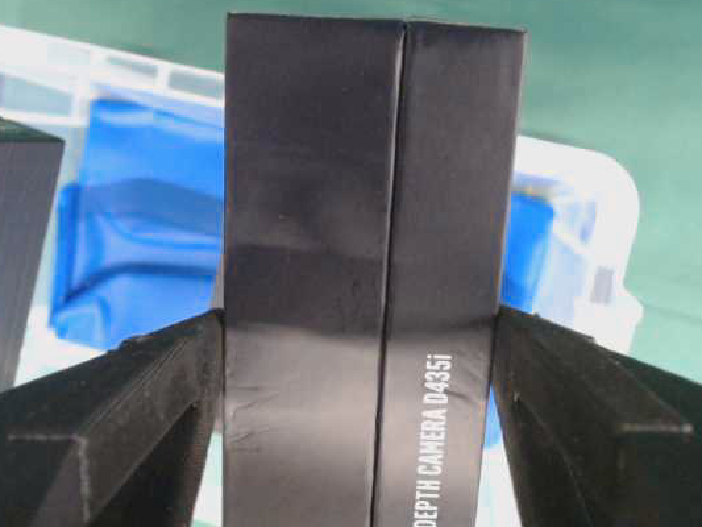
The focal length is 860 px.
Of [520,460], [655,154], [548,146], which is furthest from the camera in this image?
[655,154]

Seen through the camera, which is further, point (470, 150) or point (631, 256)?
point (631, 256)

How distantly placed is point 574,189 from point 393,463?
284 millimetres

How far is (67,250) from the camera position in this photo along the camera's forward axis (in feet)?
1.659

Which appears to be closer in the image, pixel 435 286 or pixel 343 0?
pixel 435 286

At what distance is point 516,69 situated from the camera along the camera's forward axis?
0.441 feet

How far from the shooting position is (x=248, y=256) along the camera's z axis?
0.138 m

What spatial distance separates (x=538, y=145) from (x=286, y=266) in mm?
223

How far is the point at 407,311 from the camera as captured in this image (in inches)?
5.55

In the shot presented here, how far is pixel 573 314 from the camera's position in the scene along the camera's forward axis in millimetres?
355

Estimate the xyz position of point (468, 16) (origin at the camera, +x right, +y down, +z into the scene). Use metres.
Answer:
(0.067, -0.142, 0.495)

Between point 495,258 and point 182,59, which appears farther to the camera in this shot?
point 182,59

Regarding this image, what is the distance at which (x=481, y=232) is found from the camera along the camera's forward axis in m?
0.138

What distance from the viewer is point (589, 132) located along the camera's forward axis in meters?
0.491

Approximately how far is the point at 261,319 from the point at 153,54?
1.391 feet

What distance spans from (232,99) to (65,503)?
68mm

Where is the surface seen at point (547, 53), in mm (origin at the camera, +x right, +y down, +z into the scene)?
(112, -120, 490)

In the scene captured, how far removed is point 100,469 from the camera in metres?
0.095

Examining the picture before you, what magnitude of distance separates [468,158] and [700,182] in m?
0.393

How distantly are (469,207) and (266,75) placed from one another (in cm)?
3.8

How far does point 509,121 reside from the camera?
0.135 meters

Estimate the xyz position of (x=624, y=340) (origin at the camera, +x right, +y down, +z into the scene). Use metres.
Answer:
(0.112, 0.032, 0.349)

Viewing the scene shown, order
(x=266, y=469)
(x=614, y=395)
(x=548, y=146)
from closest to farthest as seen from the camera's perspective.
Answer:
1. (x=614, y=395)
2. (x=266, y=469)
3. (x=548, y=146)
